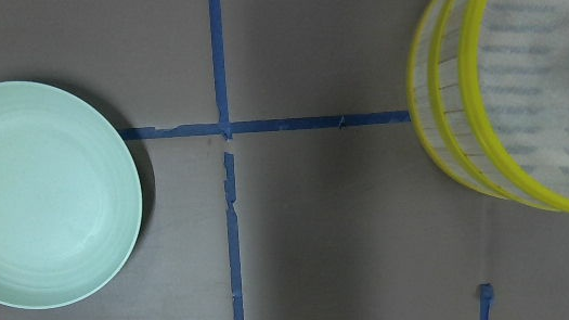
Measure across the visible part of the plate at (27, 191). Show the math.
Actual span ≈ 19.9 cm
Opposite edges: (27, 82), (27, 307)
Span in pixels = 307 − 82 = 225 px
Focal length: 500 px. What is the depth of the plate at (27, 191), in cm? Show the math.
Depth = focal length × actual span ÷ span in pixels = 500 × 19.9 ÷ 225 = 44.2 cm
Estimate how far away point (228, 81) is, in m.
0.45
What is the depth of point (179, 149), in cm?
46.0
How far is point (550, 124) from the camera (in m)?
0.37
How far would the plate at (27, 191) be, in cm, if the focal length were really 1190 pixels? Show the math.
Depth = focal length × actual span ÷ span in pixels = 1190 × 19.9 ÷ 225 = 105.2 cm
